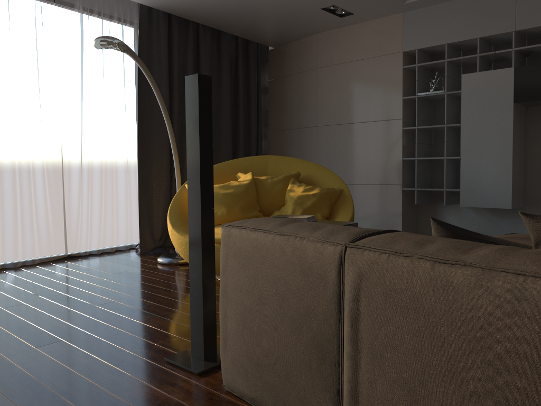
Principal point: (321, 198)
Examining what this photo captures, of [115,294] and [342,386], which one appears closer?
[342,386]

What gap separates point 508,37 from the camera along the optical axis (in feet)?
14.4

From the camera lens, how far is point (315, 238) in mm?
1362

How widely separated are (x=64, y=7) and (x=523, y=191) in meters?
4.77

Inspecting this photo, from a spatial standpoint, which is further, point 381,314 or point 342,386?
point 342,386

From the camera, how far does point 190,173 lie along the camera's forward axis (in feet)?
6.71

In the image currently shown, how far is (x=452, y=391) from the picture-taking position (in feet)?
3.18

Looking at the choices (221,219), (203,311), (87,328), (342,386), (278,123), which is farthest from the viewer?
(278,123)

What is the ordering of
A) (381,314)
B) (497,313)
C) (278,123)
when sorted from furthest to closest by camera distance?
(278,123)
(381,314)
(497,313)

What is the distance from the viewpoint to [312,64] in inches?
223

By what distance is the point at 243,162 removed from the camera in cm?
434

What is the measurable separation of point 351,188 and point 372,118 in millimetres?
837

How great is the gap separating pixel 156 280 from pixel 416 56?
3.30m

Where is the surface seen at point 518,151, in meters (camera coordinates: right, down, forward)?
(1.85, -0.44, 4.37)

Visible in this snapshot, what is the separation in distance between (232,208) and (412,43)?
260 centimetres

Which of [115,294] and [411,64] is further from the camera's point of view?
[411,64]

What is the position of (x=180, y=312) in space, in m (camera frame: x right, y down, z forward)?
(-0.86, 0.69, 2.83)

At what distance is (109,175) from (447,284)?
4629 mm

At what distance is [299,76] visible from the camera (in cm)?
587

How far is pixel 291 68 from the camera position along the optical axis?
5980mm

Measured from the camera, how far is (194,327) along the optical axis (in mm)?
2087

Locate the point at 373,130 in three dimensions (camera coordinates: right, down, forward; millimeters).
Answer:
(579, -748, 5148)

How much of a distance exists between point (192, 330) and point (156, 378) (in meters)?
0.25
